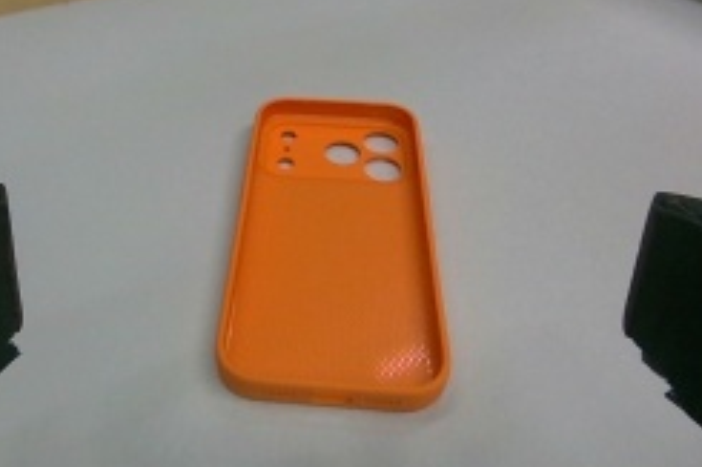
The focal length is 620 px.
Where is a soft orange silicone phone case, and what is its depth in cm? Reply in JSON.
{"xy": [333, 339], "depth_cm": 21.1}
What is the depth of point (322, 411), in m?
0.193
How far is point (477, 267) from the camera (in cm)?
23.7
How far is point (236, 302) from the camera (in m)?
0.223
